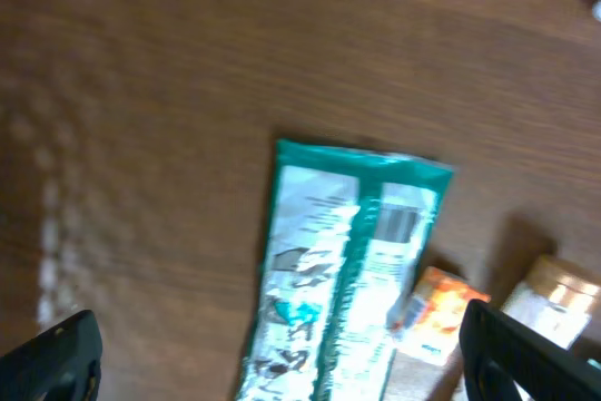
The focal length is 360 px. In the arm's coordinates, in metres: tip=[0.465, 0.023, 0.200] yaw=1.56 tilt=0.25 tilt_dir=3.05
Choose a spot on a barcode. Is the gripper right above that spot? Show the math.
Barcode: at (398, 217)
Going straight down, the gripper lands at: (267, 192)
Offset right in the image ≈ 0.105 m
Offset up in the image ≈ -0.017 m
Image right, in the arm's axes = (cos(yaw), sin(yaw)) = (cos(1.56), sin(1.56)) = (0.011, 1.000)
Image up, in the arm's axes = (-sin(yaw), cos(yaw)) = (-1.000, 0.011)
Move = offset right · image right + offset up · image up = 0.105 · (0.011, 1.000) + (-0.017) · (-1.000, 0.011) = (0.018, 0.105) m
Goal = tip + move = (0.465, 0.023) + (0.018, 0.105) = (0.483, 0.128) m
Distance to move = √(0.018² + 0.105²) = 0.107 m
Lined up (within 0.02 m)? 0.107 ≥ 0.02, so no
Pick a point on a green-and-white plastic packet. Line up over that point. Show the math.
Green-and-white plastic packet: at (356, 199)
Going straight down, the gripper lands at: (267, 192)
Offset right in the image ≈ 0.070 m
Offset up in the image ≈ -0.002 m
Image right, in the arm's axes = (cos(yaw), sin(yaw)) = (cos(1.56), sin(1.56)) = (0.011, 1.000)
Image up, in the arm's axes = (-sin(yaw), cos(yaw)) = (-1.000, 0.011)
Move = offset right · image right + offset up · image up = 0.070 · (0.011, 1.000) + (-0.002) · (-1.000, 0.011) = (0.003, 0.070) m
Goal = tip + move = (0.465, 0.023) + (0.003, 0.070) = (0.468, 0.093) m
Distance to move = √(0.003² + 0.070²) = 0.070 m
Lined up already (within 0.02 m)? 0.070 ≥ 0.02, so no
